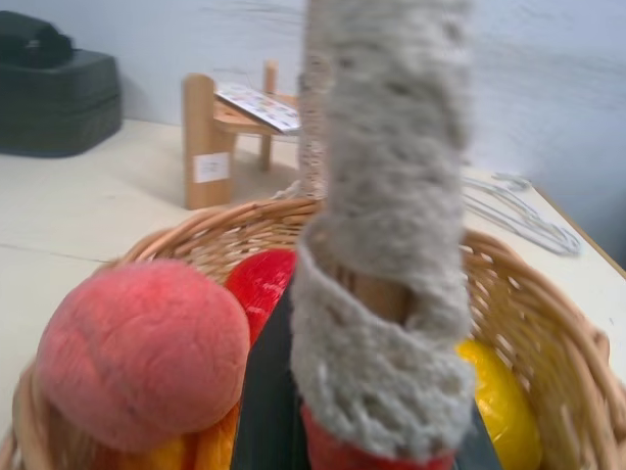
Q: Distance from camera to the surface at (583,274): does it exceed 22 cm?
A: yes
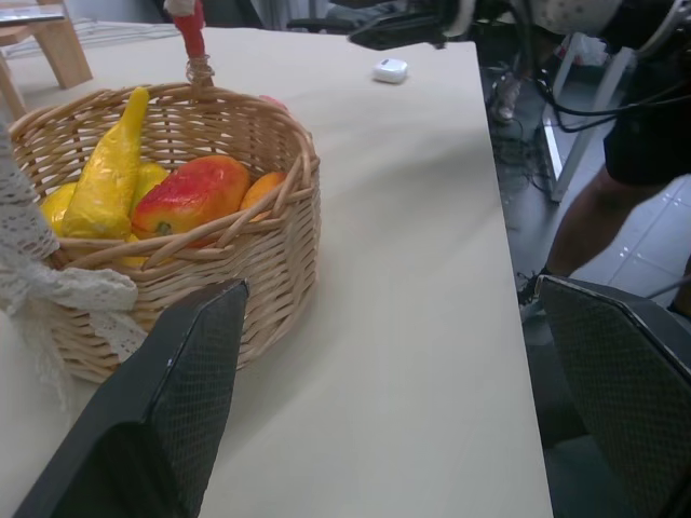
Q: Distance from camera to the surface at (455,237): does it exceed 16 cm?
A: yes
